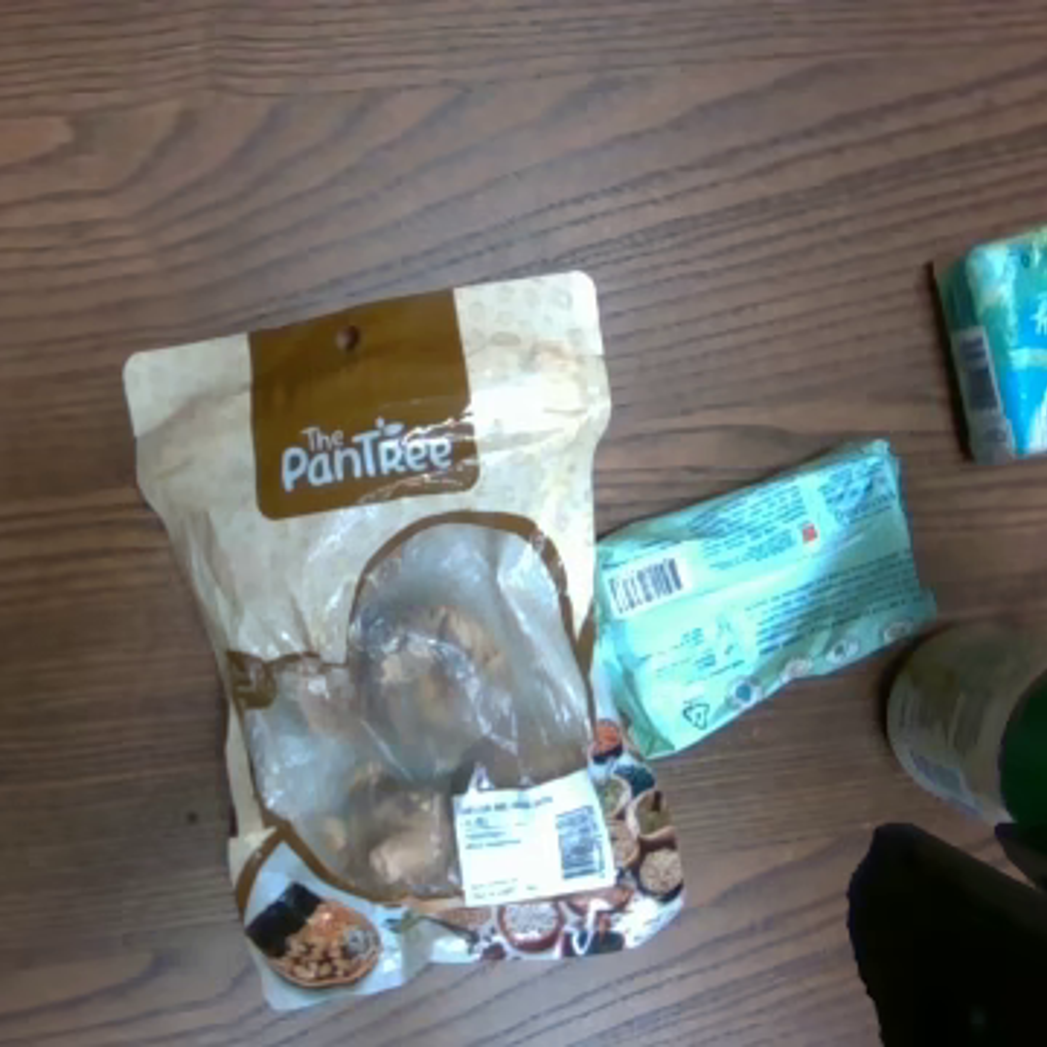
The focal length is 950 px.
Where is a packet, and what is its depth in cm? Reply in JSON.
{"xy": [364, 440], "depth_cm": 29.0}
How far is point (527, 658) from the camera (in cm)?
31.1
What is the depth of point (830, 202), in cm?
33.7
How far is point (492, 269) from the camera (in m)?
0.33
